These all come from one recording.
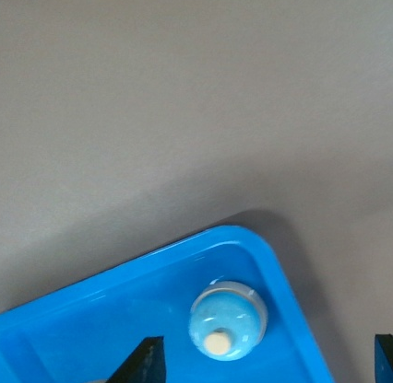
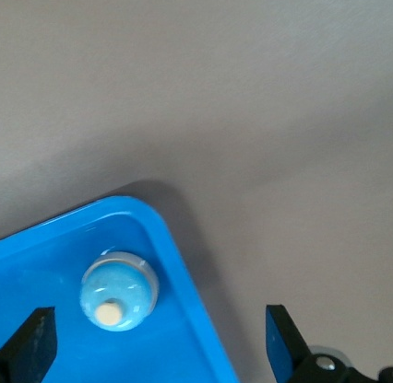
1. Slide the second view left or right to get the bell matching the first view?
Right.
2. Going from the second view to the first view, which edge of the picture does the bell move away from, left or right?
Left.
